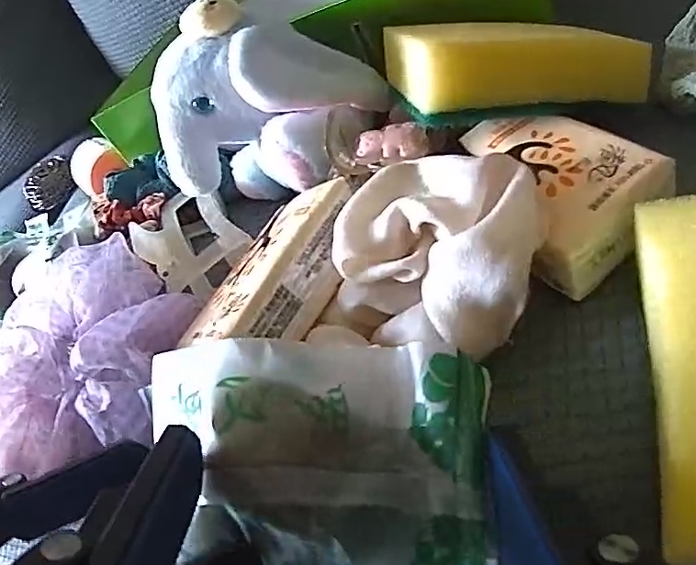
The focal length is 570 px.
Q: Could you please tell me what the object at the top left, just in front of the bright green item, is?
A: It is a plush toy with large floppy ears and a blue eye.
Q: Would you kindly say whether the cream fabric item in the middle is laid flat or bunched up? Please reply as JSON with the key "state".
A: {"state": "bunched up"}
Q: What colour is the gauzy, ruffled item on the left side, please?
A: Light purple
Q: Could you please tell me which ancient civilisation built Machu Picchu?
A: Machu Picchu was built by the Inca civilisation.
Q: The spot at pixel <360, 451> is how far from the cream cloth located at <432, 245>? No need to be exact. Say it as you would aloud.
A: six centimetres
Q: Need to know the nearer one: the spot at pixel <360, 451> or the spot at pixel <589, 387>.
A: the spot at pixel <360, 451>
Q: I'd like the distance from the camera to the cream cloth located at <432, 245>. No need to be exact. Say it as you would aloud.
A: fifteen centimetres
